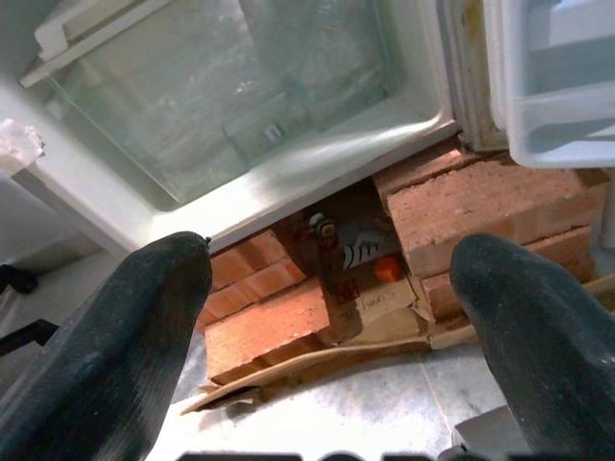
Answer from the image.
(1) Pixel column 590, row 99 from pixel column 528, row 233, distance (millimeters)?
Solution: Just about 197 mm.
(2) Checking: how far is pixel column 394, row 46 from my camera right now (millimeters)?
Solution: The depth is 476 mm.
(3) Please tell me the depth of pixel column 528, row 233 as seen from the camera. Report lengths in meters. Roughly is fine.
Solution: I'd estimate 0.43 m.
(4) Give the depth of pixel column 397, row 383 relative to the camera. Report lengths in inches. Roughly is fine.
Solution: 21 in.
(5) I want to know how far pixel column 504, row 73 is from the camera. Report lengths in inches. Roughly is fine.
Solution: 10 in or so.
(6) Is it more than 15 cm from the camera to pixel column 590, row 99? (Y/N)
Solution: Y
